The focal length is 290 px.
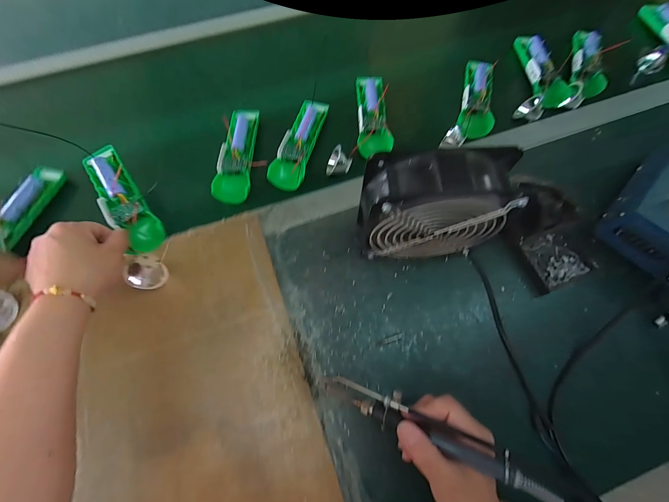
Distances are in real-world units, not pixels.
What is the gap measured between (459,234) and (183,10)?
0.793 meters

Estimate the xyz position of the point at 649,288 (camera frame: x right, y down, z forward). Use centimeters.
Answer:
(34.0, 4.1, 31.8)

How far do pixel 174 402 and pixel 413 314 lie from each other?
0.285 metres

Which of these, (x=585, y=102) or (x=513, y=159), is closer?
(x=513, y=159)

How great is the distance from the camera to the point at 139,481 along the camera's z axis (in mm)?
286

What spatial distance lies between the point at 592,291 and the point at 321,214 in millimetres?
332

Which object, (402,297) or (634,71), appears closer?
(402,297)

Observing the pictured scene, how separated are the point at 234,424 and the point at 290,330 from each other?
0.110m

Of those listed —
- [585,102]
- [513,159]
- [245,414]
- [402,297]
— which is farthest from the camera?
[585,102]

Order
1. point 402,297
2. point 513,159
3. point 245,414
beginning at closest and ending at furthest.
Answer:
point 513,159 < point 245,414 < point 402,297

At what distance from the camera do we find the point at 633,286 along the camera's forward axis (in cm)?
32.7

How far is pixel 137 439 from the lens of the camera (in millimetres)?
302

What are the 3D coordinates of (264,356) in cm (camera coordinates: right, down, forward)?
(-7.9, 11.9, 33.2)

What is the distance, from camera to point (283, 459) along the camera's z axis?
295mm

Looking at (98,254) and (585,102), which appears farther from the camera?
(585,102)

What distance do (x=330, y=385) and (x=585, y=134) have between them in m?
0.462

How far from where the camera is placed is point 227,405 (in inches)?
12.52

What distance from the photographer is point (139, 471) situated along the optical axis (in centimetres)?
29.0

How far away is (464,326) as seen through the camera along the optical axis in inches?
13.75

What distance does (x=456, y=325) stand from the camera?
0.350 meters

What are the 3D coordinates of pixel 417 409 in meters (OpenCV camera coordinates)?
(0.074, 0.141, 0.262)

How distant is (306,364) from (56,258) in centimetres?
26.0

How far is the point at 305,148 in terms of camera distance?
0.416 m
